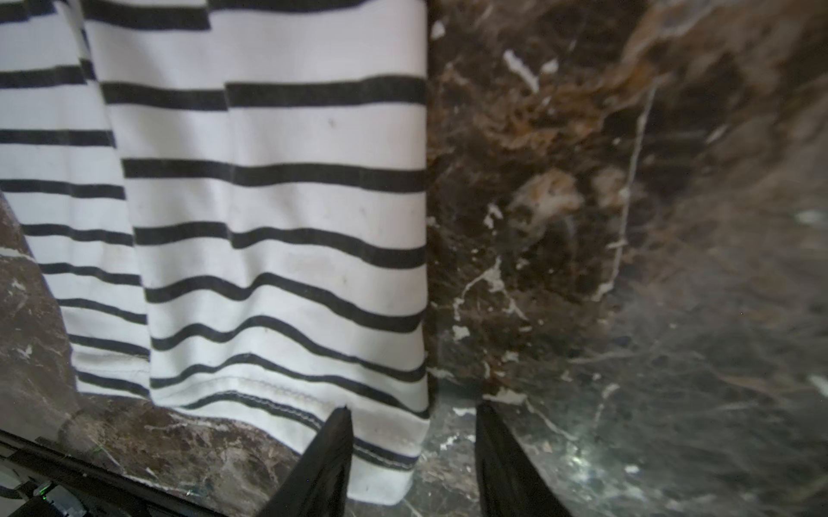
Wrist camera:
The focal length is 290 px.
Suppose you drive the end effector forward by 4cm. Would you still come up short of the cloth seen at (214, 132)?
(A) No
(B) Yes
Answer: A
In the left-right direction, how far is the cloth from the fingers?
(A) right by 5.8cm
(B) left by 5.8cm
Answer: B
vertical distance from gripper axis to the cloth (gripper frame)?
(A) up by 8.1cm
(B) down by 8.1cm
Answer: A
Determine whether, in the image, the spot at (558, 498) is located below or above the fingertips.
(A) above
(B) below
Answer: B
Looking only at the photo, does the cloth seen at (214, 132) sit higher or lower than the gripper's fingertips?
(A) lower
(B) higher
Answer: B
